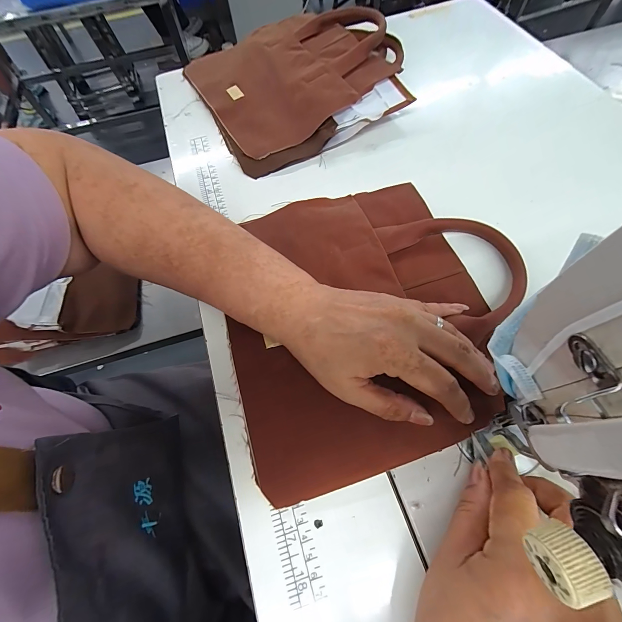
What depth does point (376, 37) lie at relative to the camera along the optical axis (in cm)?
40.8

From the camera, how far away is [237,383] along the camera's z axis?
9.78 inches

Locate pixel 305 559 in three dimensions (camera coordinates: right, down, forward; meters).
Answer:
(-0.004, 0.159, 0.196)

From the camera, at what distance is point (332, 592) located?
18.7 cm

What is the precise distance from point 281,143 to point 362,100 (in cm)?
11.3

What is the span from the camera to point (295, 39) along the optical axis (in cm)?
43.2

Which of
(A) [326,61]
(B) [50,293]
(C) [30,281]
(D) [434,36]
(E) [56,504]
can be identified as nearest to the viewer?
(E) [56,504]

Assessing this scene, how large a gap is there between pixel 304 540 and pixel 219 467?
0.501 ft

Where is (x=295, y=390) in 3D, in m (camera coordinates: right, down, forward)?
(-0.012, 0.063, 0.243)

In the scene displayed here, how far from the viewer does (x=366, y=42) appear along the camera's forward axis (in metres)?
0.394

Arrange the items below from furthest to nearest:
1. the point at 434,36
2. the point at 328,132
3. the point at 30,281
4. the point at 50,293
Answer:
the point at 50,293 → the point at 434,36 → the point at 328,132 → the point at 30,281

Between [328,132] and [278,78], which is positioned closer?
[328,132]

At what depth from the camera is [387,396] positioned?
0.212 metres

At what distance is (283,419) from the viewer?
23.4 cm

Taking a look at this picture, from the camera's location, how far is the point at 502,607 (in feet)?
0.429

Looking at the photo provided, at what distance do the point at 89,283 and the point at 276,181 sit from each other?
18.08 inches

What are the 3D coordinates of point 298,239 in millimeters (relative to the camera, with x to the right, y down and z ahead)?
(-12, -69, 294)

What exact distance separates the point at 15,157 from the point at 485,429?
373 mm

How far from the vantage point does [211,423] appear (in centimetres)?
33.7

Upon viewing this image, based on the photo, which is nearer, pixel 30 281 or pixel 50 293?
pixel 30 281

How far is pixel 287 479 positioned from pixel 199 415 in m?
0.162

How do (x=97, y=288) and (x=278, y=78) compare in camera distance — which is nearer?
(x=278, y=78)

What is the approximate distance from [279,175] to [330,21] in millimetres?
279
